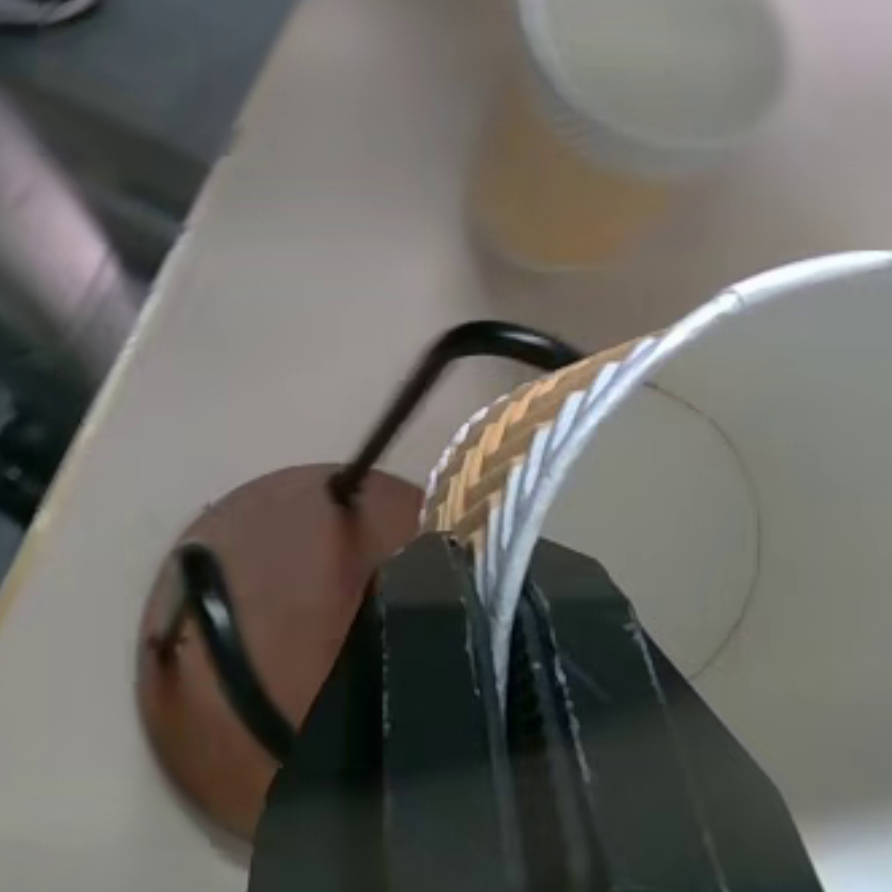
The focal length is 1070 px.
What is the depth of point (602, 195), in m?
0.301
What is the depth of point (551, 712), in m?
0.068
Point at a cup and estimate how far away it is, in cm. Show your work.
Position in the image: (578, 176)
Edge pixels: (513, 70), (751, 131)
Apparent size = √((751 − 513)² + (131 − 70)²) = 246 px
True size ≈ 6.4 cm
Depth = focal length × true size / apparent size = 1070 × 6.4 / 246 = 27.8 cm
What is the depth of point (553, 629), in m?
0.072
